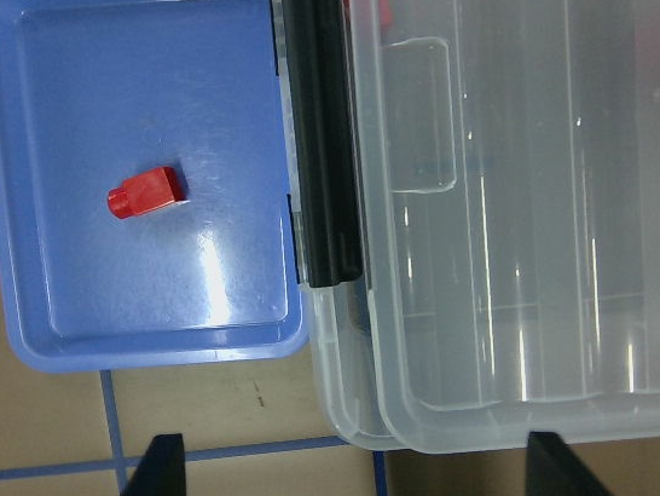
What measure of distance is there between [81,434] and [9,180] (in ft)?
0.781

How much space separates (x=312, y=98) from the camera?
31.0 cm

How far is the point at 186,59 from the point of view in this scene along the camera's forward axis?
1.548 ft

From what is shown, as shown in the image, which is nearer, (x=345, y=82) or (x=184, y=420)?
(x=345, y=82)

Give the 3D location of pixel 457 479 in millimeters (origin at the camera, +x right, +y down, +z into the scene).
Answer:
(117, 213, 522)

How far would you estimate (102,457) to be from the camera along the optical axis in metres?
0.517

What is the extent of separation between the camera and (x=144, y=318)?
500mm

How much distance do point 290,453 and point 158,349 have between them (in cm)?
15.4

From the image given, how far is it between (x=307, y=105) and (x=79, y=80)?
0.269 m

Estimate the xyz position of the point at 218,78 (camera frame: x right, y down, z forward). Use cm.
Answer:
(-9.6, -14.6, 47.4)

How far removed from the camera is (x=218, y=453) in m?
0.516

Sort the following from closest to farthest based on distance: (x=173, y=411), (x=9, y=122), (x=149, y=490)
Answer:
(x=149, y=490) → (x=9, y=122) → (x=173, y=411)

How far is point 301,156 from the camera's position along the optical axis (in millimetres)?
314

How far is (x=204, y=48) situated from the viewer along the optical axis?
47.1cm

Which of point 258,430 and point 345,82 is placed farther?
point 258,430

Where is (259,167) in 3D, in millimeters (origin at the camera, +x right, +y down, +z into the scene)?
(-62, -70, 484)

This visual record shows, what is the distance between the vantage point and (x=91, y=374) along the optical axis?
50.5 centimetres

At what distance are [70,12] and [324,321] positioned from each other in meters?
0.354

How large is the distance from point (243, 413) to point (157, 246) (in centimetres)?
17.0

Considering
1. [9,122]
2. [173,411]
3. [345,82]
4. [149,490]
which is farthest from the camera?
[173,411]

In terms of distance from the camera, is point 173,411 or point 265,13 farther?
point 173,411

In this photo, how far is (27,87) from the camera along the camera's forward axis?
474 mm

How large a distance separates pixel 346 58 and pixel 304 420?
332 mm
